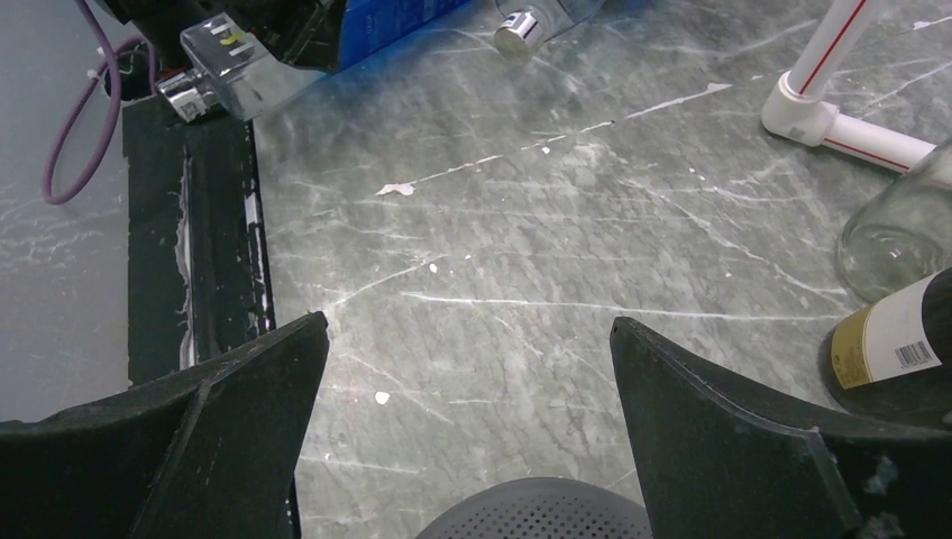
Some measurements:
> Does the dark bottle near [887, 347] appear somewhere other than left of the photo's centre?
yes
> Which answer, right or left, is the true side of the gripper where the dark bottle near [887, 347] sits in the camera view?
right
